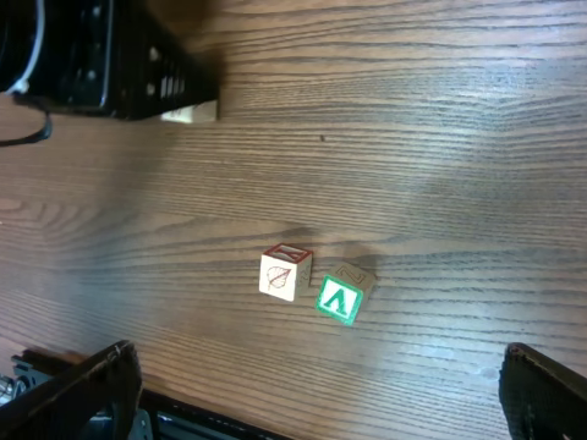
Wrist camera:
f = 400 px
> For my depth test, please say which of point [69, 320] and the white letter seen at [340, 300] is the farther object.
point [69, 320]
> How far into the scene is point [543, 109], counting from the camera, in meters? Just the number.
0.218
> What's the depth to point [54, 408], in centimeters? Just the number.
6.8
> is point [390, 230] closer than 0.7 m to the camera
yes
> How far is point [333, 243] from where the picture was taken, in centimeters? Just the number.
30.1
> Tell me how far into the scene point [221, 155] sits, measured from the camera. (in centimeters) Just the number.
33.0
